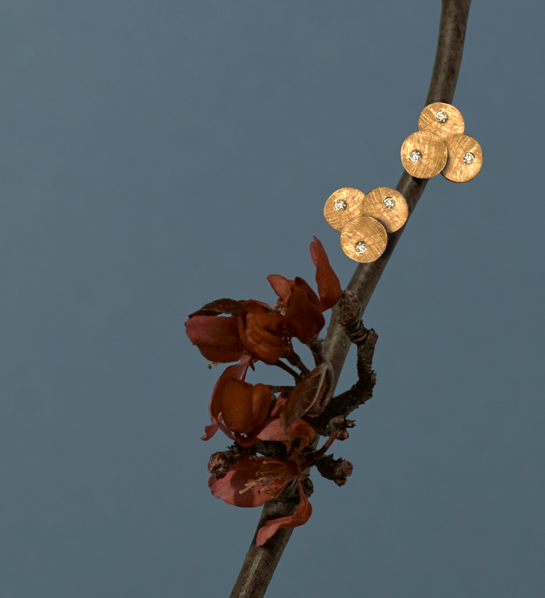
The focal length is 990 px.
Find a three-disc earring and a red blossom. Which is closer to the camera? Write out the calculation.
Three-disc earring: pixel (441, 146), depth ≈ 15.9 cm
Red blossom: pixel (265, 320), depth ≈ 12.4 cm
Compare the depths: 12.4 < 15.9
Answer: red blossom
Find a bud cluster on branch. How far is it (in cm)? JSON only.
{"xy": [271, 404], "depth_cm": 12.8}
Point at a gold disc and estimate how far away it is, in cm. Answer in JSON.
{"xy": [423, 154], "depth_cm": 16.0}
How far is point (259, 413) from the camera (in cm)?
12.4
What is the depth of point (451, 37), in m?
0.174
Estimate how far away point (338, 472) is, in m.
0.131
